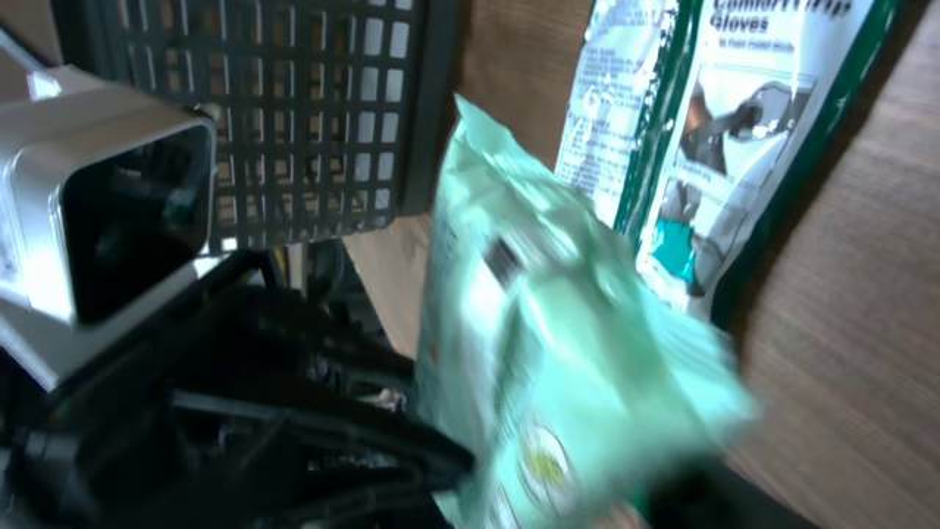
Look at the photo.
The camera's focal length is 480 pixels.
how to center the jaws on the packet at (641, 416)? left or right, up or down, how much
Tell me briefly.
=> Approximately 1.1 inches right and 0.7 inches up.
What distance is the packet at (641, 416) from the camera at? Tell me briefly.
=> Around 2.9 inches.
